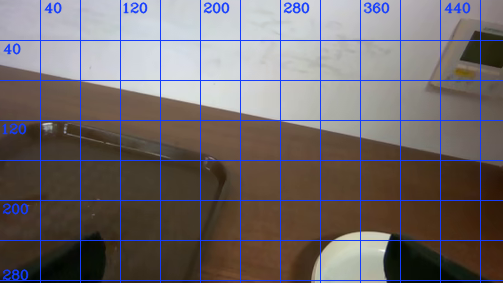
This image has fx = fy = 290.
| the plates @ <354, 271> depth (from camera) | 31 centimetres |
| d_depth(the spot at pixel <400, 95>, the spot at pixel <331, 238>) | 24 centimetres |
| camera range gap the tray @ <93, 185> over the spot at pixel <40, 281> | 29 centimetres |
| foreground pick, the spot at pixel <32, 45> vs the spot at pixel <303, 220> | the spot at pixel <303, 220> |
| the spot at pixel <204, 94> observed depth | 63 centimetres |
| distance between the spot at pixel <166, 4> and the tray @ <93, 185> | 38 centimetres |
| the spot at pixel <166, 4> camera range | 55 centimetres |
